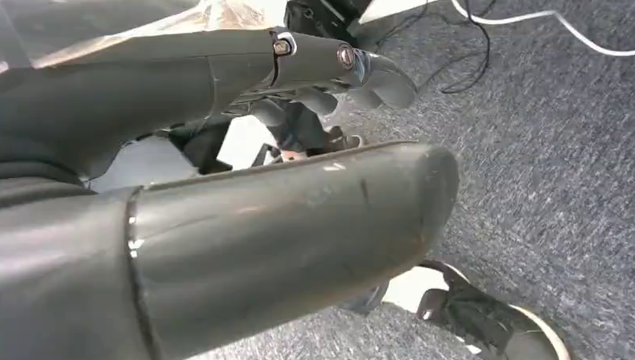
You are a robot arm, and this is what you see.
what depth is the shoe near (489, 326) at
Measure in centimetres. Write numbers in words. forty-nine centimetres
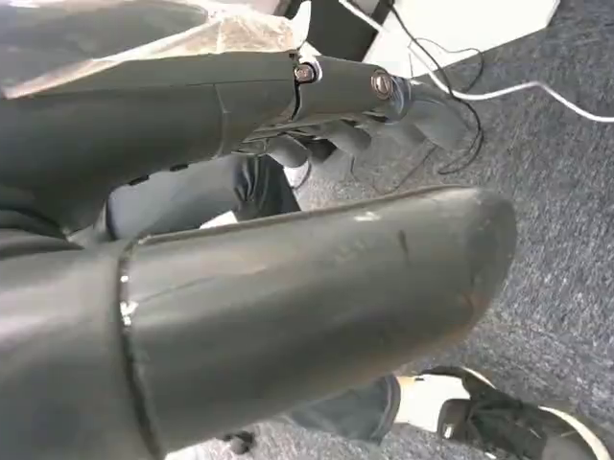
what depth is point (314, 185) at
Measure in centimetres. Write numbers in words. one hundred thirty-two centimetres
